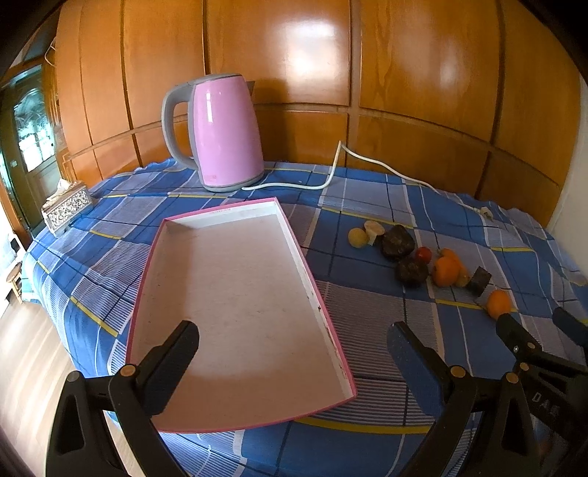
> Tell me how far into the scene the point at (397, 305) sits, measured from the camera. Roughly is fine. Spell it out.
twenty-three centimetres
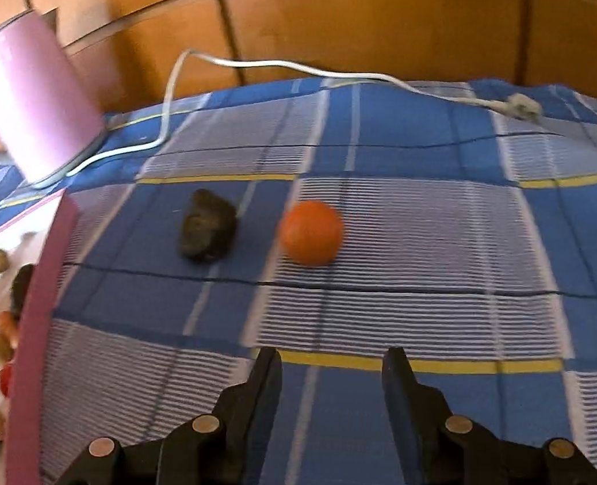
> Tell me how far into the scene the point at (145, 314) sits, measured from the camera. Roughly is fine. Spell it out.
twenty-one centimetres
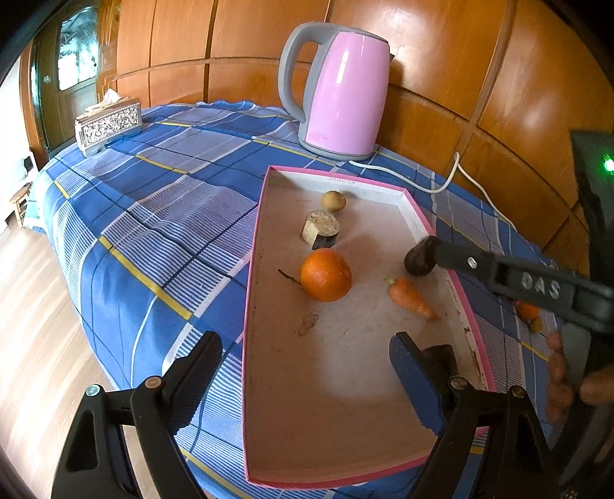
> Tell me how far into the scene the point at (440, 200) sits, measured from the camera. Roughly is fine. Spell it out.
thirty-seven centimetres
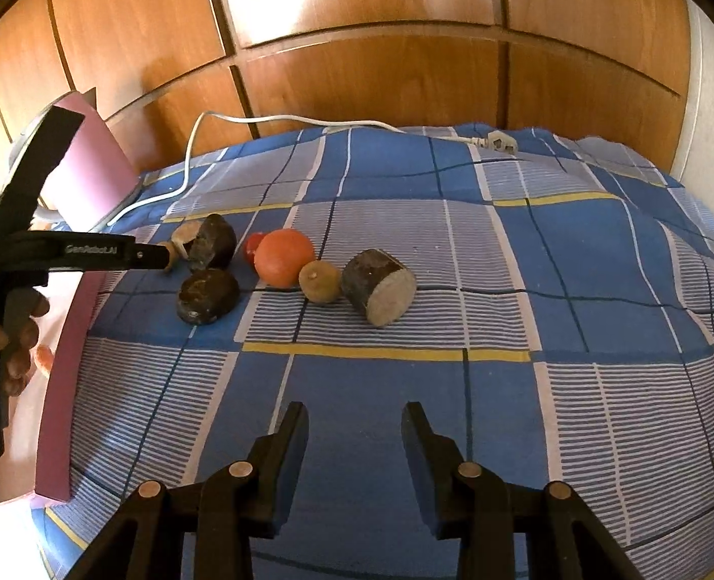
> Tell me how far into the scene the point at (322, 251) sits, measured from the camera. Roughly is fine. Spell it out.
twenty-three centimetres
